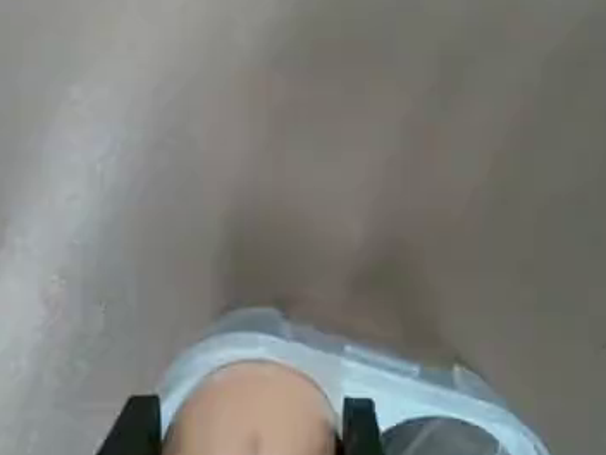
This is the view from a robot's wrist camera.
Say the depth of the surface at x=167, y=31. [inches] 7.3 inches
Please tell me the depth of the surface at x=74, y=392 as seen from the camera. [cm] 20.0 centimeters
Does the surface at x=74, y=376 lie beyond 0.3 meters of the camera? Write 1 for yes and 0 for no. 0
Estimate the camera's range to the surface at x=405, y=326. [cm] 19.5 centimeters
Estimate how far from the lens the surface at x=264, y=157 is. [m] 0.189 meters
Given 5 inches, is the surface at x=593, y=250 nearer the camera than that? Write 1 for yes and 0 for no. 0
